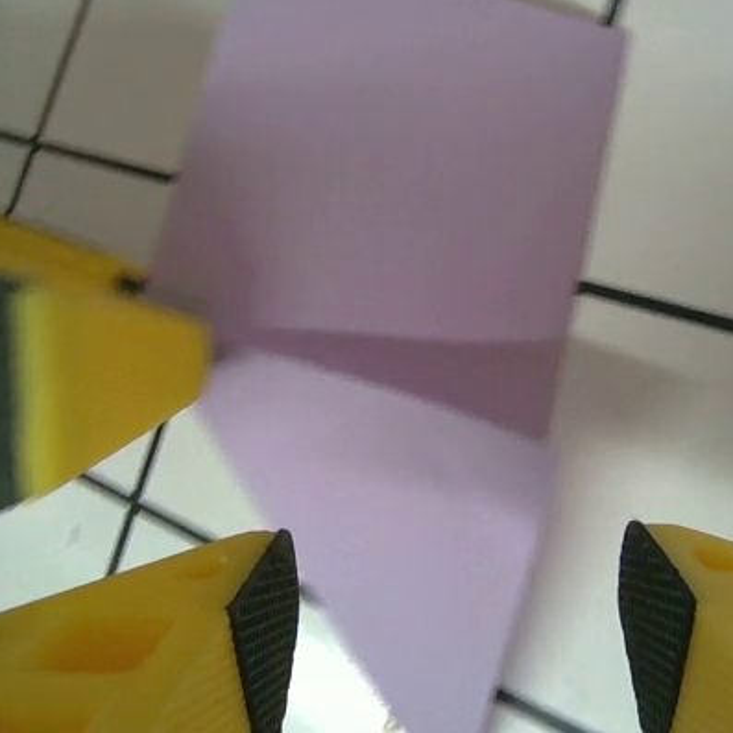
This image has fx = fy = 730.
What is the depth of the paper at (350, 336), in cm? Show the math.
Actual size: about 9.5 cm
Edges: (165, 303), (559, 375)
Size in pixels = sqrt((559 - 165)^2 + (375 - 303)^2) = 401 px
Distance from the camera = focal length * actual size / size in pixels = 730 * 9.5 / 401 = 17.3 cm
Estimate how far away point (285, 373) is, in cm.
17.1
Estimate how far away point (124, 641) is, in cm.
7.1
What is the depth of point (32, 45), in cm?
28.0
